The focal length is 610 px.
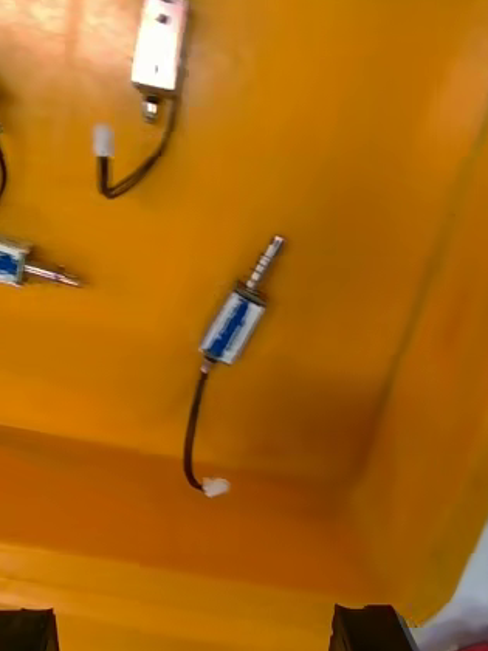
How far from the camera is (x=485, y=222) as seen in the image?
22.2cm

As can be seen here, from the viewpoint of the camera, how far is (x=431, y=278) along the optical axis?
0.816ft

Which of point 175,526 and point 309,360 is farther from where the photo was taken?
point 309,360

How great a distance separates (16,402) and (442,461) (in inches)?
6.75

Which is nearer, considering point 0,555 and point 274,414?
point 0,555

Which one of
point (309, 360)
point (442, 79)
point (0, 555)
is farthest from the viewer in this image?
point (309, 360)

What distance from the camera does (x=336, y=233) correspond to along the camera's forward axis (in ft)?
0.788

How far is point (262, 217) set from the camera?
0.773 feet

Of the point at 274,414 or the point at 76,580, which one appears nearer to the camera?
the point at 76,580

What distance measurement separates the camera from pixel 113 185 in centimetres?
22.6

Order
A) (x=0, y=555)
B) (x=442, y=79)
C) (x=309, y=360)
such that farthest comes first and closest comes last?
(x=309, y=360) → (x=442, y=79) → (x=0, y=555)

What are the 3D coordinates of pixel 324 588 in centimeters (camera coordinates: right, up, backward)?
(2.9, -9.7, -22.3)

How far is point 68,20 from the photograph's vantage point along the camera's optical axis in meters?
0.206

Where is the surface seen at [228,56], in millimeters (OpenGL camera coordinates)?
(-6, 94, -215)

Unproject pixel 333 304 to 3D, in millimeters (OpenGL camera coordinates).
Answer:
(36, 8, -250)

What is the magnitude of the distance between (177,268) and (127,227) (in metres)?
0.025

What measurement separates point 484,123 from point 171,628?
8.60 inches

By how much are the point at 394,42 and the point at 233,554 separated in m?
0.193

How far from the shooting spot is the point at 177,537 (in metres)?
0.228

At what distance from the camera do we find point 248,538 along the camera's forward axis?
0.238m

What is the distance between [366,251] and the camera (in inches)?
9.60

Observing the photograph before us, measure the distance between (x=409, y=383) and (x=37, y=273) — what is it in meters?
0.154

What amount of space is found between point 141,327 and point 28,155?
0.079m
